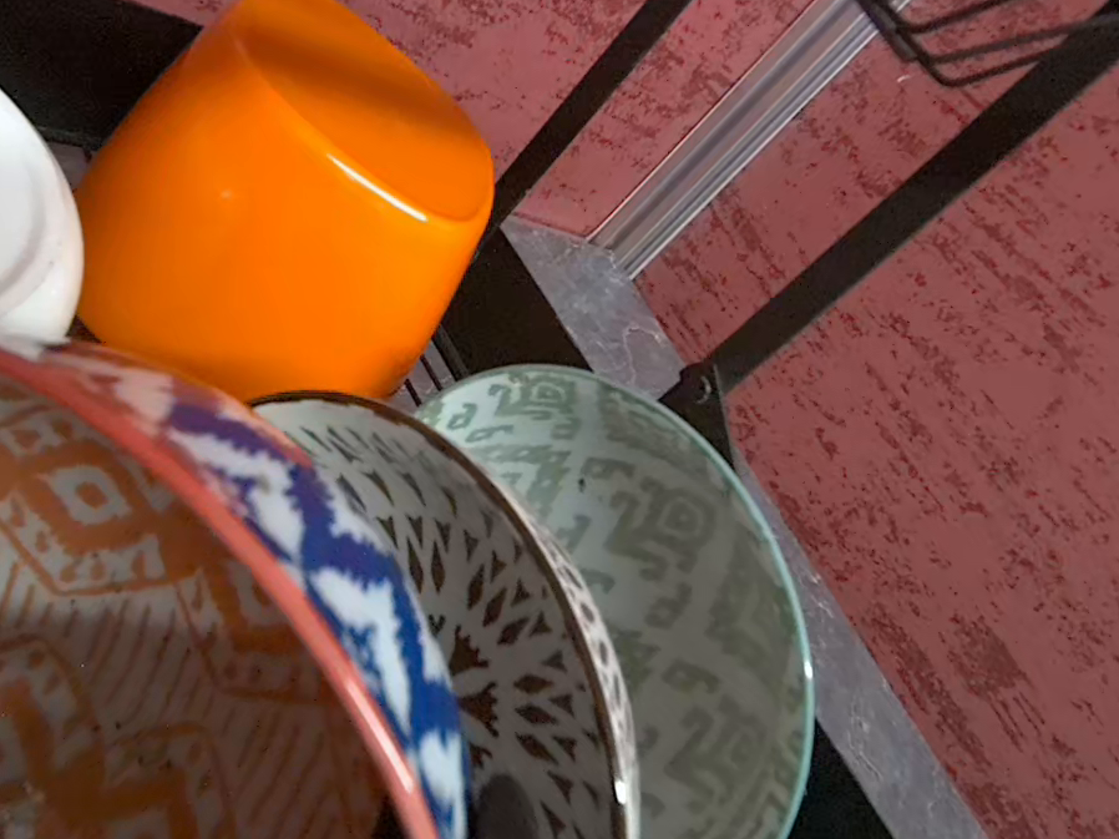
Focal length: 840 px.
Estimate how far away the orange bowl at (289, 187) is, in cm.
19.9
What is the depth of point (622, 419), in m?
0.193
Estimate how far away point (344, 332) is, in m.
0.202
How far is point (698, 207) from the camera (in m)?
0.617
